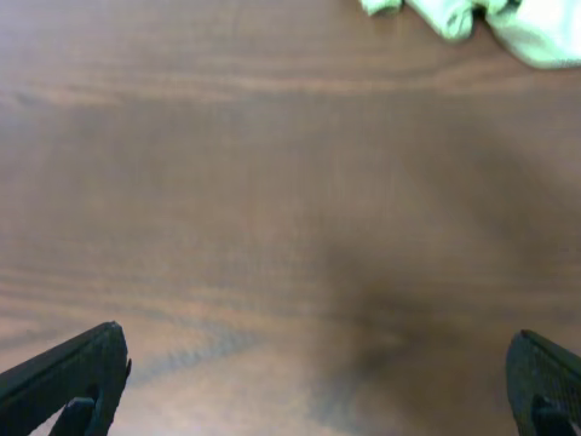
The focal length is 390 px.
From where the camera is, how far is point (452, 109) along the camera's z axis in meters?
0.269

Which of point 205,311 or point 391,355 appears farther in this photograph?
point 205,311

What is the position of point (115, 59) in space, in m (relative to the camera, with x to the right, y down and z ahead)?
(-0.152, -0.138, 0.350)

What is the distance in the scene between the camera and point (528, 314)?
0.199 metres

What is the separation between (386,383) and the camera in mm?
196

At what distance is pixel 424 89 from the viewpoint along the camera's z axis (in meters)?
0.281

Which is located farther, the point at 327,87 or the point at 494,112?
the point at 327,87

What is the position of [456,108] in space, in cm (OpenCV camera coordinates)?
(11.7, -7.7, 26.8)

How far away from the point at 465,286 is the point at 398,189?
0.235 ft

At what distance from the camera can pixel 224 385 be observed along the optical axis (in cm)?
20.9

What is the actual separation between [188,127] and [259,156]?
6.5 cm

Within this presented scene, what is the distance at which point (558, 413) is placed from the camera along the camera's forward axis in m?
0.076

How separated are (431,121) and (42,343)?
0.924ft

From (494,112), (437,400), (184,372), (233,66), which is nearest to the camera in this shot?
(437,400)

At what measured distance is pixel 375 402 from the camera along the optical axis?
19.3 cm

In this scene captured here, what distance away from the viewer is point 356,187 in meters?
0.252

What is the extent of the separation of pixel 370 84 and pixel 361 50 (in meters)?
0.038
